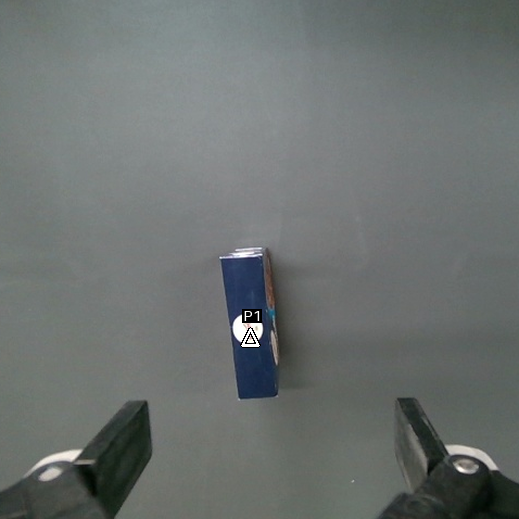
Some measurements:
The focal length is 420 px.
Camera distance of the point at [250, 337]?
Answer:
About 45cm.
